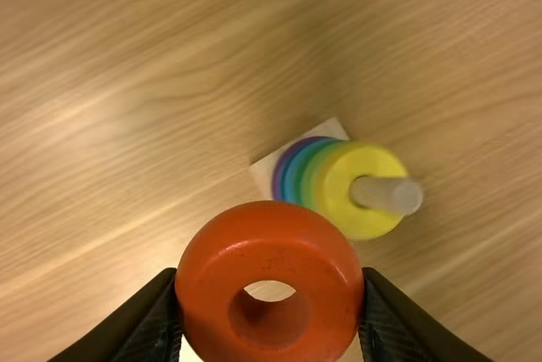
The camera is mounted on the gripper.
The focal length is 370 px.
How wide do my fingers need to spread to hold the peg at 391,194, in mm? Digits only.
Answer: 15
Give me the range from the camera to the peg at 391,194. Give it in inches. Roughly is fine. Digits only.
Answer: 6
